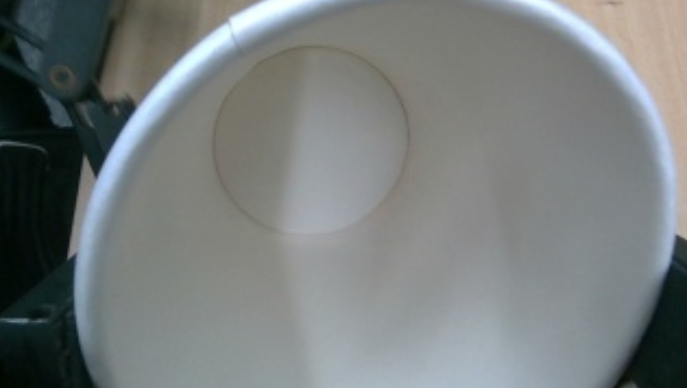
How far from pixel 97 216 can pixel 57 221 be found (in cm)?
30.9

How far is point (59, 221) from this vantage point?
316mm

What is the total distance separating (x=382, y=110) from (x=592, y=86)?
0.181 ft

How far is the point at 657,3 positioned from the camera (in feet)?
0.950

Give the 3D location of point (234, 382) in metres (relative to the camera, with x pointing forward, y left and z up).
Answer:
(0.080, 0.019, -0.032)

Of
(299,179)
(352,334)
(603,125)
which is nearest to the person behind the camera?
(603,125)

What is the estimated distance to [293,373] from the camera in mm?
88

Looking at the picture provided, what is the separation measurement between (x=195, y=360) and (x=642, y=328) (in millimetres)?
71

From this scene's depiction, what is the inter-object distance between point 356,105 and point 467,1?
58 millimetres

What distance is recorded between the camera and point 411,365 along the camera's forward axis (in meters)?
0.090

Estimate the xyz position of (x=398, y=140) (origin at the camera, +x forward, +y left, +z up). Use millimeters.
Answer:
(117, -13, 13)

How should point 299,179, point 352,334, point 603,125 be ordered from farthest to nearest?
point 299,179, point 352,334, point 603,125

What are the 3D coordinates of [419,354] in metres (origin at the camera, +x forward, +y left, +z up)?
(0.092, -0.015, -0.031)

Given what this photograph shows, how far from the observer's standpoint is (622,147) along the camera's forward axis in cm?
6.6

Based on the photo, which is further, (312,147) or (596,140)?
(312,147)

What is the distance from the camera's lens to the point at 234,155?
114 mm

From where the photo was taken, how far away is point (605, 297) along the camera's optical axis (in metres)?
0.076

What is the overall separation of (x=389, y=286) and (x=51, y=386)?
6.7cm

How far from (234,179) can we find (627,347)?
8.6 cm

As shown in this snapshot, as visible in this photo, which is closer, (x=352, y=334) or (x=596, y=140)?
(x=596, y=140)

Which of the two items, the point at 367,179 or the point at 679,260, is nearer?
the point at 679,260

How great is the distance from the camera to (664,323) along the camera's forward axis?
0.233ft

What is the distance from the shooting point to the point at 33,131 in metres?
0.374
